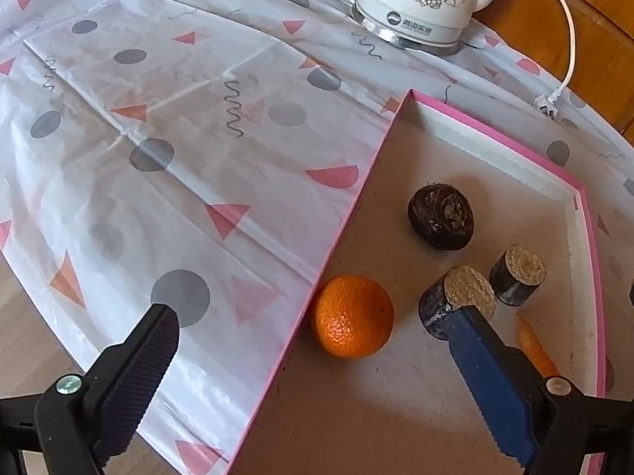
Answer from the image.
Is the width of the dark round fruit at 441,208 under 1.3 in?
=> no
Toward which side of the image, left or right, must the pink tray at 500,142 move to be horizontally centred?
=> left
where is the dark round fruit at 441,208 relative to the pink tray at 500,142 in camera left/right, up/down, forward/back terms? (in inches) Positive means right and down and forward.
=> [-3.2, 2.1, -2.7]
